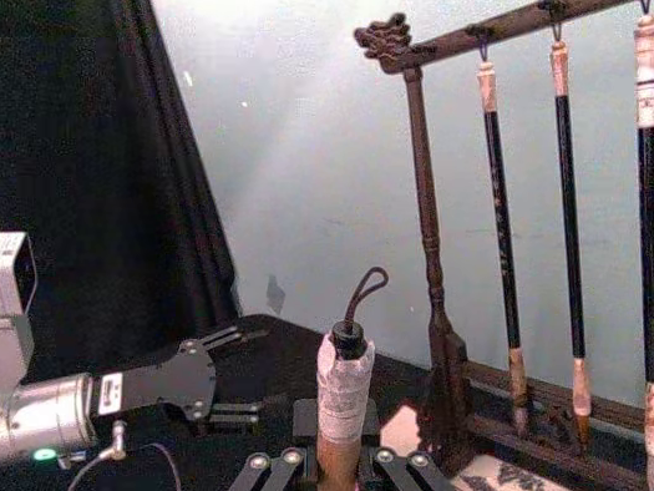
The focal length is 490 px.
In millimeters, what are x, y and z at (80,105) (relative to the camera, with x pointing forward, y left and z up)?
(870, 444, 252)

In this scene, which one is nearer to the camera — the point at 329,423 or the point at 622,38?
the point at 329,423

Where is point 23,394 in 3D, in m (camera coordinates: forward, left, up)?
(0.357, 0.229, -0.112)

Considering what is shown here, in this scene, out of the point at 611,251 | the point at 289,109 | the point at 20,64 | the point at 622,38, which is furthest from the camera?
the point at 20,64

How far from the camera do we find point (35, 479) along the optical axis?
1.735 ft

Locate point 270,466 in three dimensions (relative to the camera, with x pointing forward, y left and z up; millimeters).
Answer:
(126, 15, -58)

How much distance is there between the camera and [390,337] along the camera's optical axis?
648mm

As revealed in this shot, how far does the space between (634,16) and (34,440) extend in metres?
0.517

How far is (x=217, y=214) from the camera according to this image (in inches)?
37.73

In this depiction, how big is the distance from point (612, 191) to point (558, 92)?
156 millimetres

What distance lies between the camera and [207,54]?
80.8 cm

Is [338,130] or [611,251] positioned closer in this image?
[611,251]

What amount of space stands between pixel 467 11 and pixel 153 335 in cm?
79.9

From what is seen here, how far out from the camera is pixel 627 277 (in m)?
0.393

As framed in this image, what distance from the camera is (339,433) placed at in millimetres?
127

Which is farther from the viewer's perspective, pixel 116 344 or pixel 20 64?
pixel 116 344

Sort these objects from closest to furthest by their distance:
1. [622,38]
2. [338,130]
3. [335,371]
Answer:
1. [335,371]
2. [622,38]
3. [338,130]

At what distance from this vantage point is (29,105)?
32.61 inches

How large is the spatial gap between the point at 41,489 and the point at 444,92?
590 millimetres

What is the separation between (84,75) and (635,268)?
2.931 feet

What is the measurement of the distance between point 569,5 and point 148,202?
82.9cm

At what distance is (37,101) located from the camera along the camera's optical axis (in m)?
0.835

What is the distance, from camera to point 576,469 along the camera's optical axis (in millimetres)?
324
